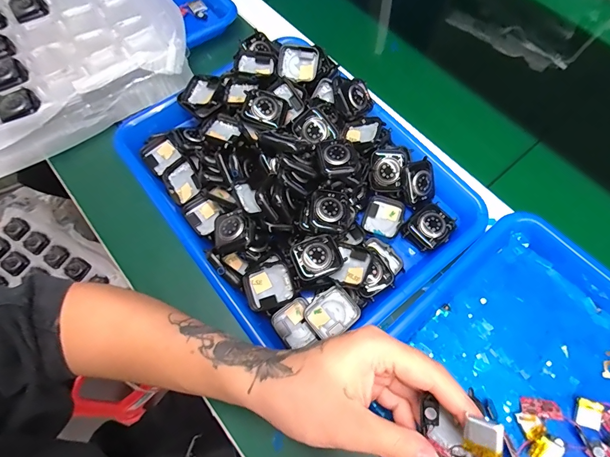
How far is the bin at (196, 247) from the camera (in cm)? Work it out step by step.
Edge pixels: (154, 207), (486, 207)
Real span ≈ 32.6 cm
Span in the image = 486 - 154 = 332 px
Focal length ≈ 350 px
Depth = focal length · real span / span in the image = 350 · 32.6 / 332 = 34.4 cm
